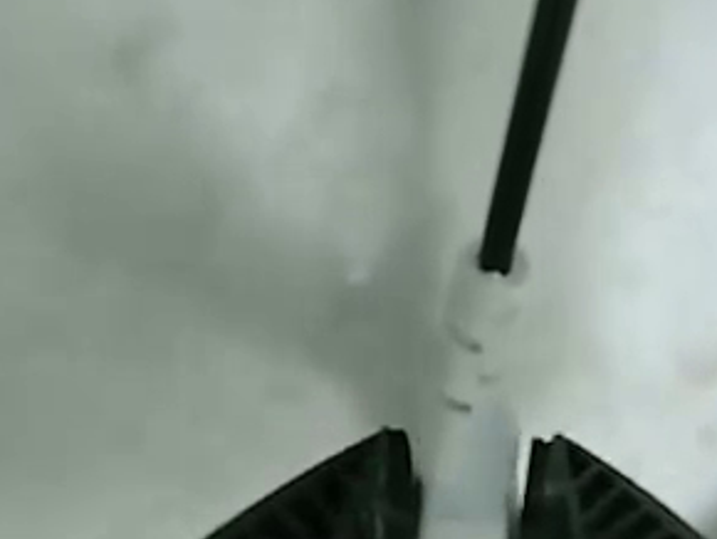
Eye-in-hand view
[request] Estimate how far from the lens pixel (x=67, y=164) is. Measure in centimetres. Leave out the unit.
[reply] 11.6
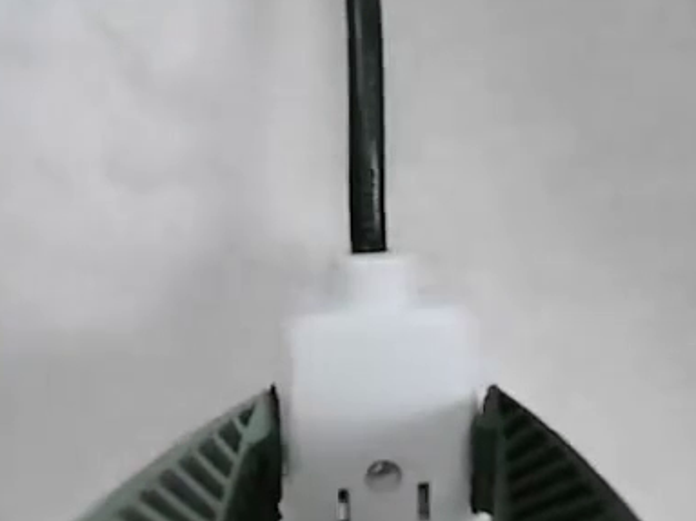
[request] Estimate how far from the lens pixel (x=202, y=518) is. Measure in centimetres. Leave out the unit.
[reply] 9.8
